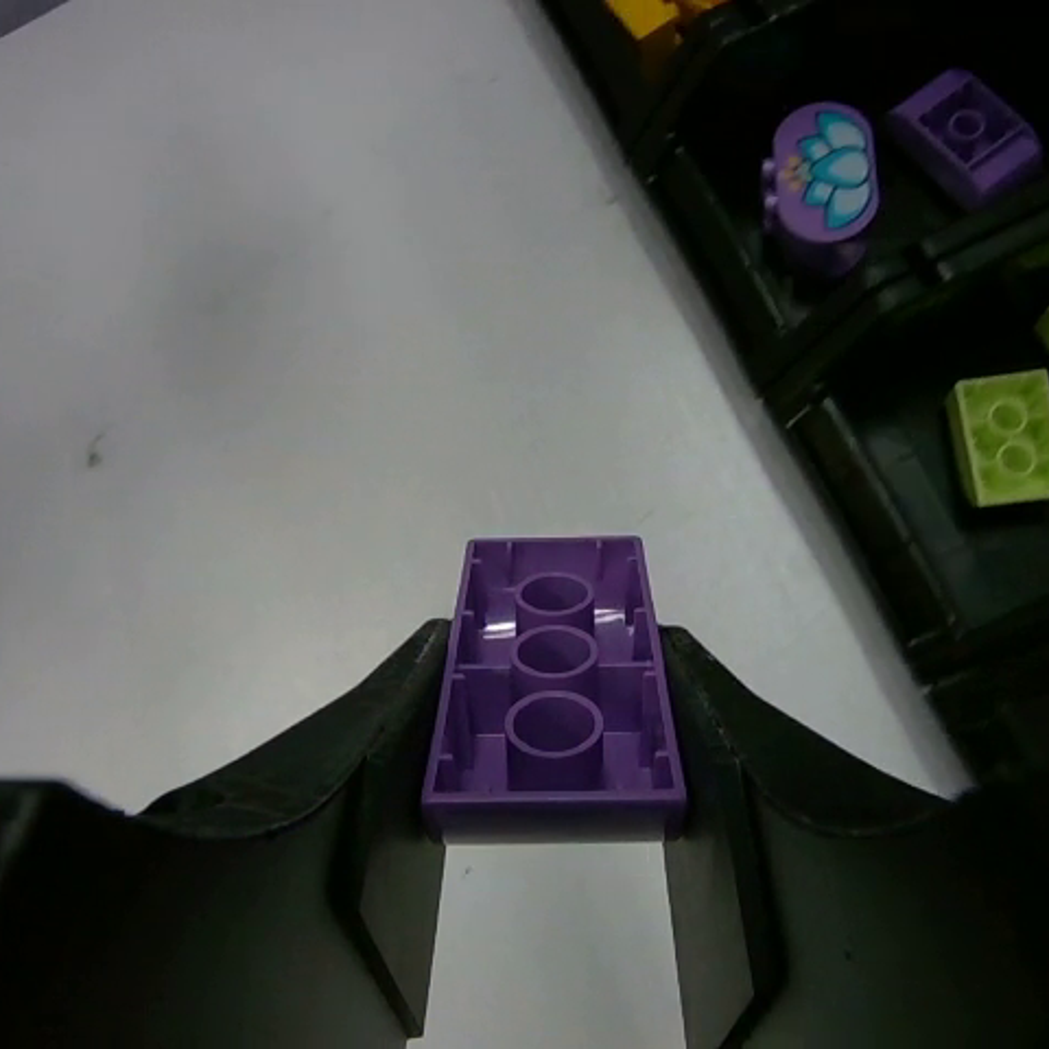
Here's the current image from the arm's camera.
To fit around the purple brick at (x=554, y=748), the fingers should spread 1.2 inches.
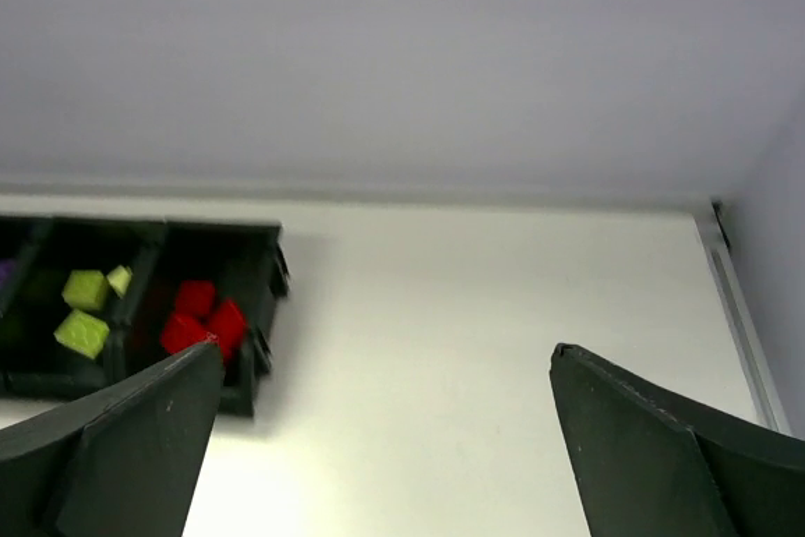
To fit around the red lego at (x=194, y=300), the fingers should spread 1.5 inches.
